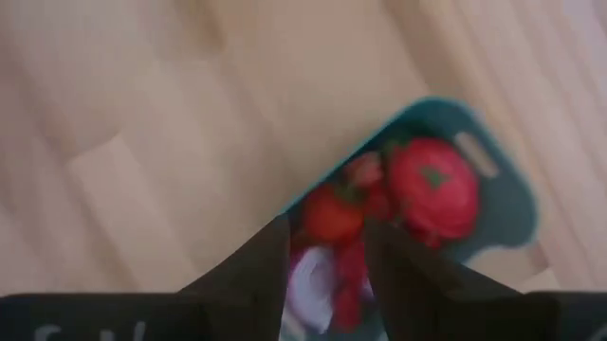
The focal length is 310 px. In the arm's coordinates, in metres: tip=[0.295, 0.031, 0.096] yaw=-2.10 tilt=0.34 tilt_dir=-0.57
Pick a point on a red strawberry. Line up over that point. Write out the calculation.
Red strawberry: at (334, 217)
Where the gripper would land: (318, 202)
Gap right in the picture ≈ 0.008 m
Gap up in the picture ≈ -0.008 m
Picture right, in the arm's axes = (cos(yaw), sin(yaw)) = (cos(-2.10), sin(-2.10)) = (-0.505, -0.863)
Picture up, in the arm's axes = (-sin(yaw), cos(yaw)) = (0.863, -0.505)
Move = gap right * picture right + gap up * picture up = 0.008 * (-0.505, -0.863) + (-0.008) * (0.863, -0.505) = (-0.011, -0.003) m
Target = tip + move = (0.295, 0.031) + (-0.011, -0.003) = (0.284, 0.028) m
Length of the move = sqrt((-0.011)^2 + (-0.003)^2) = 0.011 m
Already lined up (within 0.02 m)? 0.011 < 0.02, so yes
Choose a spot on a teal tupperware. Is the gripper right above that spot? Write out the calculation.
Teal tupperware: at (439, 117)
Where the gripper would land: (318, 202)
Gap right in the picture ≈ 0.068 m
Gap up in the picture ≈ 0.049 m
Picture right, in the arm's axes = (cos(yaw), sin(yaw)) = (cos(-2.10), sin(-2.10)) = (-0.505, -0.863)
Picture up, in the arm's axes = (-sin(yaw), cos(yaw)) = (0.863, -0.505)
Move = gap right * picture right + gap up * picture up = 0.068 * (-0.505, -0.863) + 0.049 * (0.863, -0.505) = (0.008, -0.083) m
Target = tip + move = (0.295, 0.031) + (0.008, -0.083) = (0.303, -0.052) m
Length of the move = sqrt(0.008^2 + (-0.083)^2) = 0.083 m
Lined up (within 0.02 m)? 0.083 >= 0.02, so no
